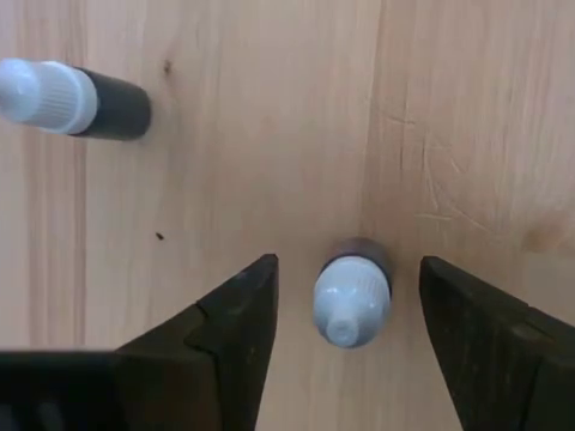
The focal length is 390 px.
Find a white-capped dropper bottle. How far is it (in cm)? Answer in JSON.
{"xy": [52, 96], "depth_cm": 8.9}
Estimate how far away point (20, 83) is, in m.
0.083
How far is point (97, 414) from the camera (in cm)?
3.8
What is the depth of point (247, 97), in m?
0.120
